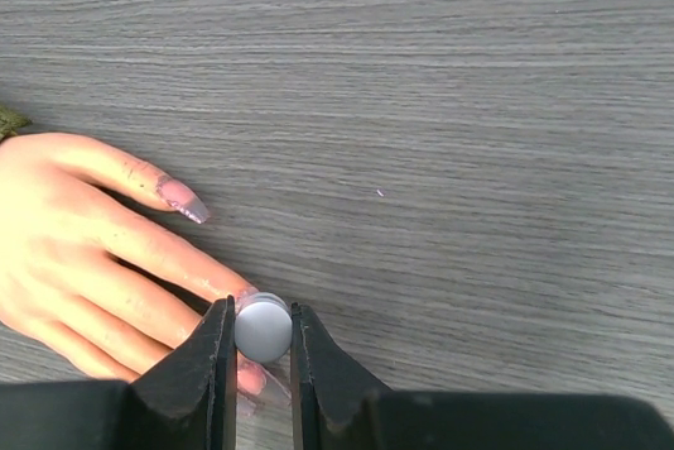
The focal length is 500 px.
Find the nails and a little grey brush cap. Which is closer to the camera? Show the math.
Nails: pixel (188, 204), depth ≈ 19.0 cm
Little grey brush cap: pixel (264, 328), depth ≈ 12.9 cm
Depths: 12.9 < 19.0
Closer: little grey brush cap
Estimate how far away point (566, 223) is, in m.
0.162
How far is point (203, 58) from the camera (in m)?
0.221
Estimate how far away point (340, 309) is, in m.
0.180
